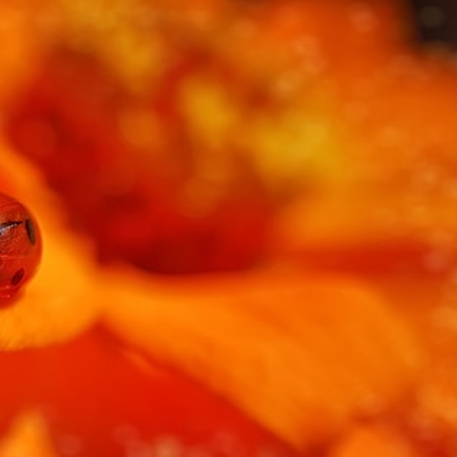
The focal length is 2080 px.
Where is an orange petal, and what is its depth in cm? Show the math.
Position in the image: (273, 345)
Endpoints: (109, 308), (411, 377)
Apparent span = sqrt((411 - 109)**2 + (377 - 308)**2) = 310 px
True span ~ 1.6 cm
Distance = focal length * true span / apparent span = 2080 * 1.6 / 310 = 10.7 cm
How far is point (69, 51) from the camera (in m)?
0.13
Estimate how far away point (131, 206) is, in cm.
12.4
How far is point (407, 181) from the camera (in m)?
0.13
